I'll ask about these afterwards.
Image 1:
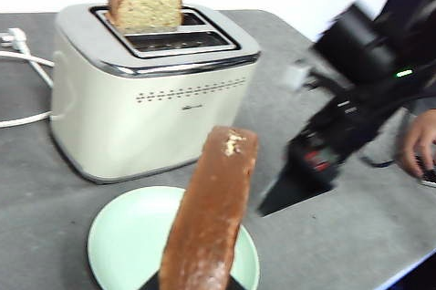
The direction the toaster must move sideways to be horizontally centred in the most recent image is right.
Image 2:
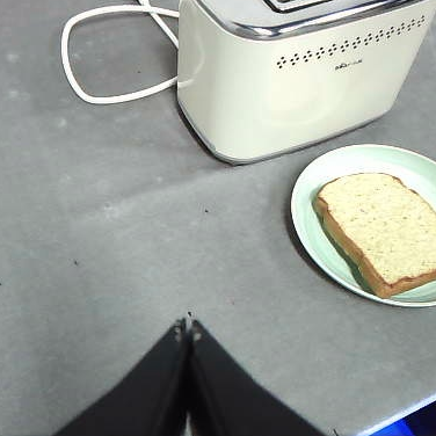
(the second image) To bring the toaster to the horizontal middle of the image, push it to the left.
